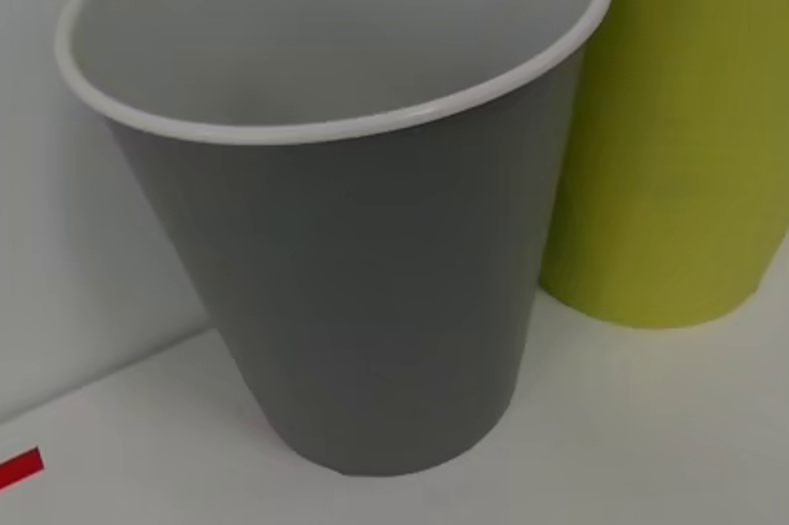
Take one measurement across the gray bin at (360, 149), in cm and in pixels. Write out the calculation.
True span ≈ 17.6 cm
Edge pixels: (187, 268), (593, 27)
Apparent span = √((593 - 187)² + (268 - 27)²) = 472 px
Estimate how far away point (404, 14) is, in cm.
37.0
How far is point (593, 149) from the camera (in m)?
0.38
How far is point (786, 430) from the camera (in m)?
0.41
